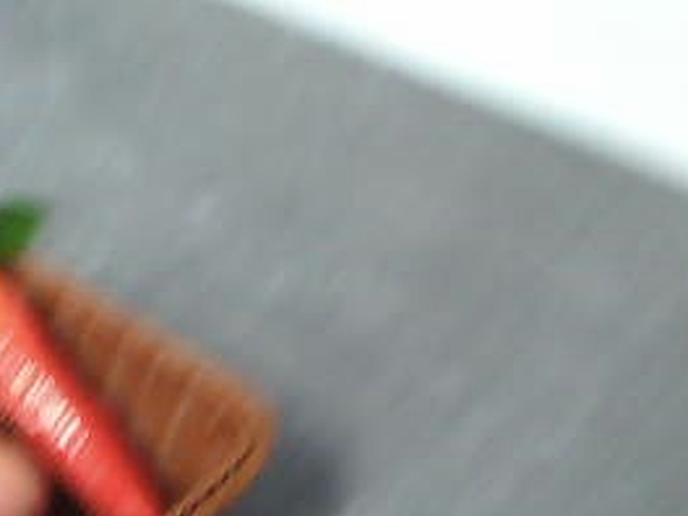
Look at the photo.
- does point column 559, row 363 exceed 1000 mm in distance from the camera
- no
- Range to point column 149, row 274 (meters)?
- Looks like 0.665 m.
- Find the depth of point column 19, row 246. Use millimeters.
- Depth: 564 mm.
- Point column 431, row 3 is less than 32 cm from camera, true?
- no
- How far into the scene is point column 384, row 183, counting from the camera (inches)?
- About 28.9 in from the camera.
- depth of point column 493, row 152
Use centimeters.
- Its depth is about 75.9 cm.
